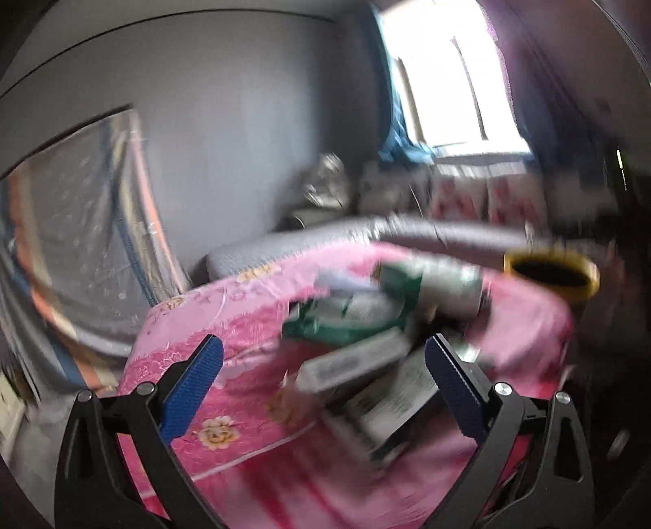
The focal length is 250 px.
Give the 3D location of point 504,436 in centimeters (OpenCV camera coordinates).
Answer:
(4.5, 4.4, 3.9)

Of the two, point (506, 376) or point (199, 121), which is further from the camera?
point (199, 121)

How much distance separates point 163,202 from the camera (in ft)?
5.287

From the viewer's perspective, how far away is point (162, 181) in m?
1.571

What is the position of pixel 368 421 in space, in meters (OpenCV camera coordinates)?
(0.035, 0.129, 0.173)

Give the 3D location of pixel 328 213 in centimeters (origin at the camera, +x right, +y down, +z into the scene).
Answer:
(2.4, -44.1, 212.7)

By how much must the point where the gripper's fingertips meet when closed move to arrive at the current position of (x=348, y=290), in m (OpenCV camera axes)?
(0.032, 0.001, 0.210)

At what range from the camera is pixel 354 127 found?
2465mm

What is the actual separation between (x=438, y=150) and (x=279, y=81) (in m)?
1.646

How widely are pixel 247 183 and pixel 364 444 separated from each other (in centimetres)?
212.7

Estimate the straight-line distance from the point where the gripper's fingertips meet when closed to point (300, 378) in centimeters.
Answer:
7.3

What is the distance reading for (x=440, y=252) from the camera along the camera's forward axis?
1.132m

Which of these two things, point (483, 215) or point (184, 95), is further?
point (184, 95)

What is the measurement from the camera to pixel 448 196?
143.2cm

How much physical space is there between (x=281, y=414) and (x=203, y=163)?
202.9cm

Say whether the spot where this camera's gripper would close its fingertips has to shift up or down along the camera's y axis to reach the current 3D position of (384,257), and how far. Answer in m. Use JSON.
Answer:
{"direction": "up", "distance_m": 0.051}

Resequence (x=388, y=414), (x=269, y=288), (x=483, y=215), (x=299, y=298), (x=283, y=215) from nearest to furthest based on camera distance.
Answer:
(x=388, y=414), (x=299, y=298), (x=269, y=288), (x=483, y=215), (x=283, y=215)

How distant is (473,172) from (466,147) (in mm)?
664

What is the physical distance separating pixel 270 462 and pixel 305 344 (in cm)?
19.2

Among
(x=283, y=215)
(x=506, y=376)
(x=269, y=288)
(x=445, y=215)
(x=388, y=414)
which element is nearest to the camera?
(x=388, y=414)

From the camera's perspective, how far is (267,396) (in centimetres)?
25.8

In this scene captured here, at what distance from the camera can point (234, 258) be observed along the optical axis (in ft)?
4.814

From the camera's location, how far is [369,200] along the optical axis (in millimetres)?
2086

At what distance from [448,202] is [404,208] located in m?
0.461

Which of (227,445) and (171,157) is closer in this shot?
(227,445)

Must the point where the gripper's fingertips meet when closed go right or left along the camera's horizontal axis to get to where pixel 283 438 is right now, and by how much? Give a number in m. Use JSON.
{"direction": "left", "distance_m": 0.040}

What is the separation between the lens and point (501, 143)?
146.7 cm
